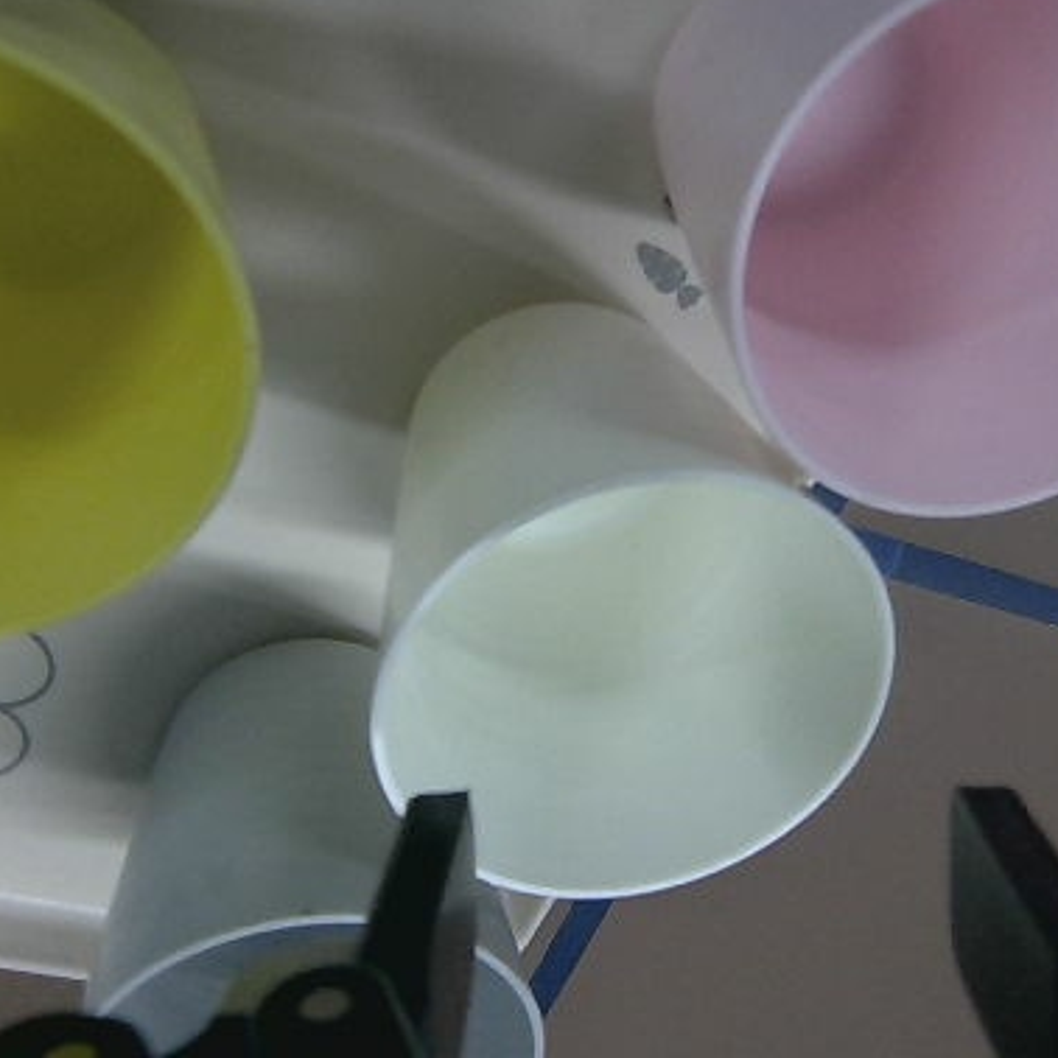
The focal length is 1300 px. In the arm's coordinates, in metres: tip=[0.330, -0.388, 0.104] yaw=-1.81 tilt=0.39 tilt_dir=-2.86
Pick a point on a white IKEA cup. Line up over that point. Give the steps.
White IKEA cup: pixel (717, 720)
Spot straight below the gripper: (579, 500)
Error right in the picture ≈ 0.017 m
Error up in the picture ≈ -0.027 m
Picture right, in the arm's axes = (cos(yaw), sin(yaw)) = (cos(-1.81), sin(-1.81)) = (-0.237, -0.972)
Picture up, in the arm's axes = (-sin(yaw), cos(yaw)) = (0.972, -0.237)
Move = error right × picture right + error up × picture up = 0.017 × (-0.237, -0.972) + (-0.027) × (0.972, -0.237) = (-0.030, -0.010) m
Target = tip + move = (0.330, -0.388) + (-0.030, -0.010) = (0.300, -0.398) m
Distance to move = √((-0.030)² + (-0.010)²) = 0.032 m
Lined up before moving (within 0.02 m)? 0.032 ≥ 0.02, so no
